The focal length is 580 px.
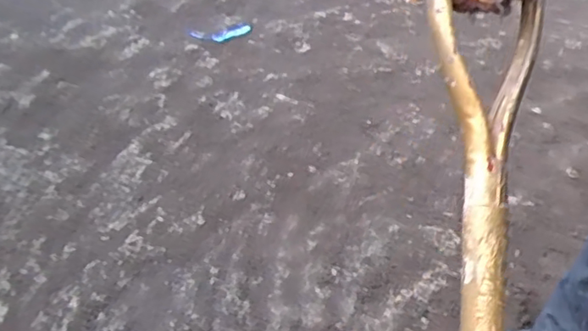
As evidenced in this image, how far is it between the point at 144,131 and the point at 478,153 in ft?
2.83

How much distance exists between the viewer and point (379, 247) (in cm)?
93.5

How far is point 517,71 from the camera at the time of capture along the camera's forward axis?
491 millimetres

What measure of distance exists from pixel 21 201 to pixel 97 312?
33.1 centimetres

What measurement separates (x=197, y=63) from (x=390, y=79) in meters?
0.44

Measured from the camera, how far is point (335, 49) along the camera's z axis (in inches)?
53.70

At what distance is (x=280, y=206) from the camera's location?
101.6cm

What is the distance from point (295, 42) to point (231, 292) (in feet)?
2.34

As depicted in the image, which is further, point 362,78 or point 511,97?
point 362,78

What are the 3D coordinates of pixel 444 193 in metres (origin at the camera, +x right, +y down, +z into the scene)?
(0.270, 0.051, 1.012)

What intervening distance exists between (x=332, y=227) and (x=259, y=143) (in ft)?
0.82

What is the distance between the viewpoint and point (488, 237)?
45.7 cm

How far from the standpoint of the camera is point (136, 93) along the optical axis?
1317 mm

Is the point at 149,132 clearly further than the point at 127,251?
Yes

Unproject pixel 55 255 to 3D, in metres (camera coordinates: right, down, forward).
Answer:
(-0.392, 0.149, 0.985)

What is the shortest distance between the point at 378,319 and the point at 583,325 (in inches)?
11.46

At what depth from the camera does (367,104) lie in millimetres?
1207

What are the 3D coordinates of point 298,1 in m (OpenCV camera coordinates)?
(0.015, -0.420, 1.523)

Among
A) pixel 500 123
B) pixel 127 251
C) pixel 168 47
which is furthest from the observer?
pixel 168 47

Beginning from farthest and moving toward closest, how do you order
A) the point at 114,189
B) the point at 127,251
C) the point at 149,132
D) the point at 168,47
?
the point at 168,47, the point at 149,132, the point at 114,189, the point at 127,251

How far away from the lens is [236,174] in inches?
42.79

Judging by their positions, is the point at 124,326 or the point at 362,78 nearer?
the point at 124,326

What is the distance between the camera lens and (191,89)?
1.29 metres
